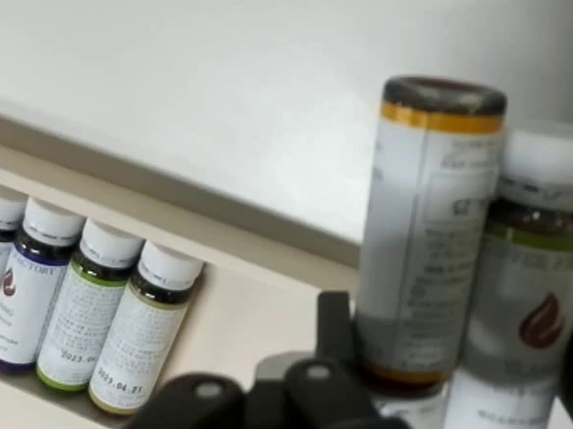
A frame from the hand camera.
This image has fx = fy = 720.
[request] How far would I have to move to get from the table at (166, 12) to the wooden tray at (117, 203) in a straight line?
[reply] The Euclidean distance from the table at (166, 12) to the wooden tray at (117, 203) measures 6.8 cm.
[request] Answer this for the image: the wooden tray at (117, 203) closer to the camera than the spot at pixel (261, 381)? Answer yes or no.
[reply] no
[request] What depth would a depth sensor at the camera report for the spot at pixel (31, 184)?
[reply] Measured from the camera, the spot at pixel (31, 184) is 26.2 cm away.
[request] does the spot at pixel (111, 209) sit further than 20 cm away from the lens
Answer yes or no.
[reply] yes
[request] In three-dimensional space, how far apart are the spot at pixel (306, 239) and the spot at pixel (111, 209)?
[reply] The direct distance between the spot at pixel (306, 239) and the spot at pixel (111, 209) works out to 6.8 cm.
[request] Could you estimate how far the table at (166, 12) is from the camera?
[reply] In this image, the depth of the table at (166, 12) is roughly 25.0 cm.
